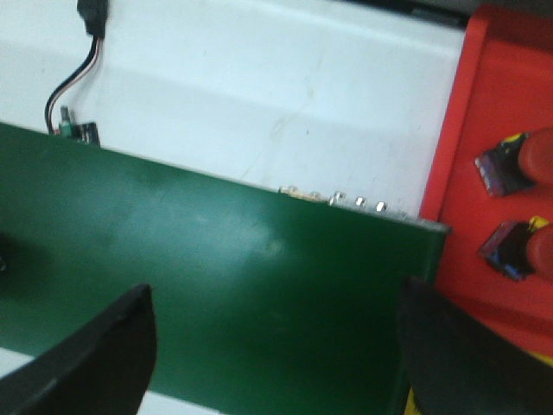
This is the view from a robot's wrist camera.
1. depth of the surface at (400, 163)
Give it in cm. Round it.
34
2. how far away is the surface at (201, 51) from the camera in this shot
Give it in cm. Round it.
36
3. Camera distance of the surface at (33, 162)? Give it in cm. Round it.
29
